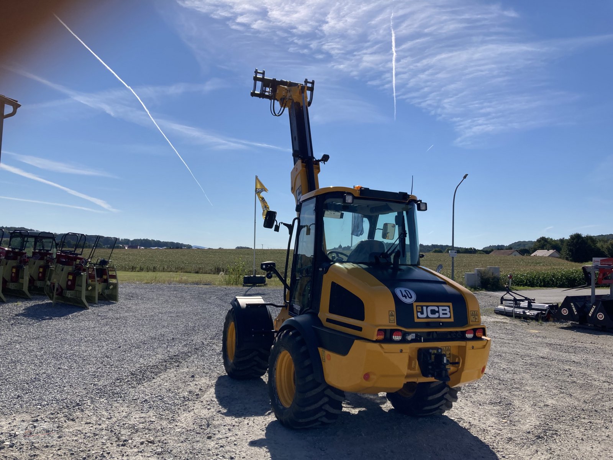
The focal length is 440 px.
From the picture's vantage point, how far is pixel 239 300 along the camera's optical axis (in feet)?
20.9

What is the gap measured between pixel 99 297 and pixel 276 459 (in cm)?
1237

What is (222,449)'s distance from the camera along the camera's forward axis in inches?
158

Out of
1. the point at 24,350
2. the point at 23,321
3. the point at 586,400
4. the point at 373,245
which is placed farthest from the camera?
the point at 23,321

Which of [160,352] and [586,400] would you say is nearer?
[586,400]

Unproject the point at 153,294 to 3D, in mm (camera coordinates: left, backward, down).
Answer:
(6073, -17359, 2540)

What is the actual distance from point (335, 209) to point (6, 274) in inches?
516

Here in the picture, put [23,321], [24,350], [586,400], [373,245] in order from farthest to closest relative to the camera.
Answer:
[23,321] → [24,350] → [586,400] → [373,245]

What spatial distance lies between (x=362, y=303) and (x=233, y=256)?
61.5 meters

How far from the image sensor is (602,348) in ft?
31.6

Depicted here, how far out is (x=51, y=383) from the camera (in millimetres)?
5695

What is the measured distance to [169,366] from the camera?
6.78 metres

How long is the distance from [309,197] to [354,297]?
1.54 m

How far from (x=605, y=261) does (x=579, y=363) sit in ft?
19.2

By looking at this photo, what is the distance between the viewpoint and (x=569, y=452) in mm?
4168

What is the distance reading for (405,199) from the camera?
16.5 ft

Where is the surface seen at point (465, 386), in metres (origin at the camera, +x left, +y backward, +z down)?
(-2.27, -6.28, 2.25)

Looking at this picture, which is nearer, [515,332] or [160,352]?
[160,352]

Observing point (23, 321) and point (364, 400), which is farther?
point (23, 321)

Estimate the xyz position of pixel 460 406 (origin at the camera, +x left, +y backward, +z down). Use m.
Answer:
(-1.93, -5.48, 2.20)

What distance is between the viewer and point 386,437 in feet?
14.5

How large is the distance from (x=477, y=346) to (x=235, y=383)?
11.1 feet

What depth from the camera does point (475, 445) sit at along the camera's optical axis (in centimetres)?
430
